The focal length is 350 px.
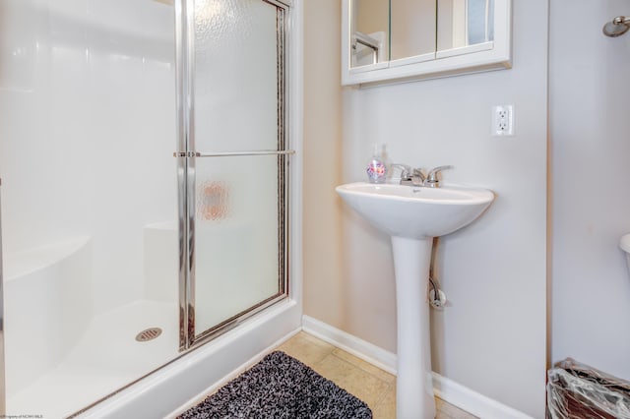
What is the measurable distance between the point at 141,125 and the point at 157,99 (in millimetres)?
204

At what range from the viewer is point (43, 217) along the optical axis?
5.89 ft

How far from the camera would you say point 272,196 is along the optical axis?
6.06ft

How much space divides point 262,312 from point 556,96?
1.59 m

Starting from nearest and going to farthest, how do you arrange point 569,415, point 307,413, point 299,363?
point 569,415, point 307,413, point 299,363

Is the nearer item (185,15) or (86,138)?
(185,15)

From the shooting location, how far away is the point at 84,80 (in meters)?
1.92

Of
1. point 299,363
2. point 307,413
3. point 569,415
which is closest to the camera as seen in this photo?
point 569,415

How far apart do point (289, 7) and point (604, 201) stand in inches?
63.4

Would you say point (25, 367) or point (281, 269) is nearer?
point (25, 367)

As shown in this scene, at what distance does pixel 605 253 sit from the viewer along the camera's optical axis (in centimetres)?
118

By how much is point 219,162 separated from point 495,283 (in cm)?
125

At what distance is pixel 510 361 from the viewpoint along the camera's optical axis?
1332 mm

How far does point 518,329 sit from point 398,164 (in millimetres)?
805

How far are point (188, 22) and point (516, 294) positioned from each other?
1.63 meters

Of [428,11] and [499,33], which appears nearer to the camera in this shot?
[499,33]

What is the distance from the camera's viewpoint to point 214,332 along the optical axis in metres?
1.60

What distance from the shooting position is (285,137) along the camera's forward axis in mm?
1852

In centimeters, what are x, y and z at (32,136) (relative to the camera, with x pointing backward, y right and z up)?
(-174, -141, 37)

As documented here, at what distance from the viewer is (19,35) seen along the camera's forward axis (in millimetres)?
1662

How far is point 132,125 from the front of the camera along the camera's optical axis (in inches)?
84.4

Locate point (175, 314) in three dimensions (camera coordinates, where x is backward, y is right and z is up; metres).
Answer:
(-2.05, -0.82, -0.62)

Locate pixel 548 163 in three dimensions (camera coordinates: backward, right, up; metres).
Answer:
(-1.25, 0.84, 0.16)
